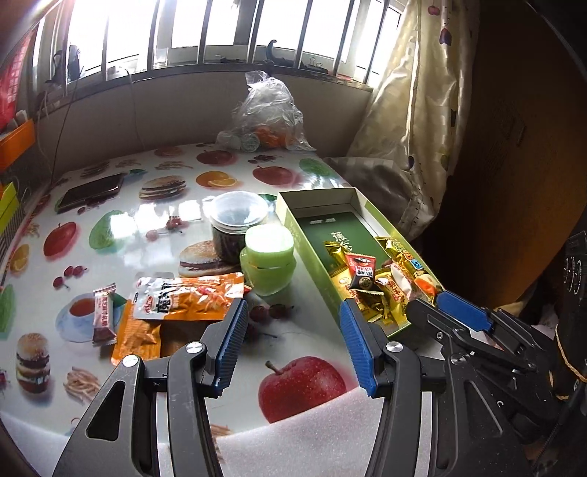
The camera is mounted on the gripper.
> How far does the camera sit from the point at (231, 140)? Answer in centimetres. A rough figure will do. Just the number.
49
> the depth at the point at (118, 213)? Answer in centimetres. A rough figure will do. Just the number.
29
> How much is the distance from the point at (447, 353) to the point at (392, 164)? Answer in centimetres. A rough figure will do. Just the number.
67
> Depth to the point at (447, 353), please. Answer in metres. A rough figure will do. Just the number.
0.10
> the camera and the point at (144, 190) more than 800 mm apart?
no
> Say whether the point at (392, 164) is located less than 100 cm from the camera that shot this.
yes
